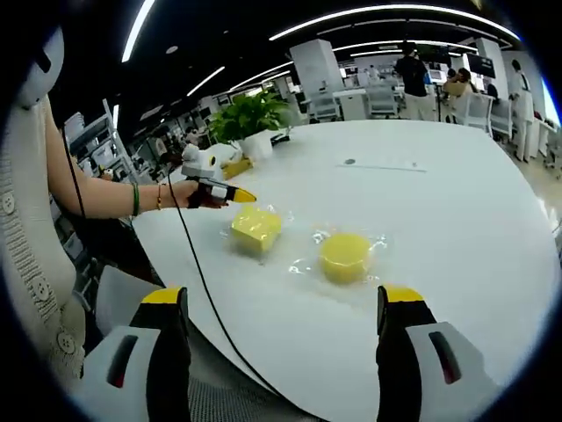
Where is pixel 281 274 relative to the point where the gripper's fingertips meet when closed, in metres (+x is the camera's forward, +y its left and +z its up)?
(0.183, 0.012, -0.061)

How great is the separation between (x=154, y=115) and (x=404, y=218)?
21.070 feet

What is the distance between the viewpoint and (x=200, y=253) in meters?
0.429

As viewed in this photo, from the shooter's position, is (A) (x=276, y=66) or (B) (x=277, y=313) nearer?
(B) (x=277, y=313)

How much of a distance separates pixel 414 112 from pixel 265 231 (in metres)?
2.775

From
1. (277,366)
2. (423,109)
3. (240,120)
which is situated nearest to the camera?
(277,366)

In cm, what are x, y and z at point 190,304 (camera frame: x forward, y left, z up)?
(30.6, 18.6, -19.6)

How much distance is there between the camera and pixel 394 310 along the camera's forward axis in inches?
2.61

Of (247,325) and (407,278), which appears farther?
(247,325)

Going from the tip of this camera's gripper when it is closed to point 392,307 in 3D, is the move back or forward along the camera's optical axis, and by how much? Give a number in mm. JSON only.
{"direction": "back", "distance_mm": 58}

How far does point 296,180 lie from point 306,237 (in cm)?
25.5

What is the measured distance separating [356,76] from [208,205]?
608.6 cm

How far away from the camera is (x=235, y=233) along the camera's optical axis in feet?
1.248

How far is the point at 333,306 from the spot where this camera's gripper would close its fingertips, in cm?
15.0

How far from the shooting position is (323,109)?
10.350ft

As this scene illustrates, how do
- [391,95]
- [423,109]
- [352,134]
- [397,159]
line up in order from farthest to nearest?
[391,95]
[423,109]
[352,134]
[397,159]

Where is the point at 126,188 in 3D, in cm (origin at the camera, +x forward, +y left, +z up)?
(29.9, 34.3, 4.3)

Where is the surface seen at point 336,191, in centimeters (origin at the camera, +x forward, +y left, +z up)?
(45.9, -14.0, 4.3)

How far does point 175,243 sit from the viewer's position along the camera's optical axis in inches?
20.13

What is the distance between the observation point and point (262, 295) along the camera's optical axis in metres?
0.287

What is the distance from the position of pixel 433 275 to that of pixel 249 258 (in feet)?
1.119

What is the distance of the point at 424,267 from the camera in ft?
0.708

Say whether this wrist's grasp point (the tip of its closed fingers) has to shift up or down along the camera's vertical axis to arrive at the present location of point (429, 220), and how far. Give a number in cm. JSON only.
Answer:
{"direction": "up", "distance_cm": 3.2}

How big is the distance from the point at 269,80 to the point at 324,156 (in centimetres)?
554.3

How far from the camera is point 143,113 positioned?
3812 millimetres

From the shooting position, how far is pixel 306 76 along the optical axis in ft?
14.329
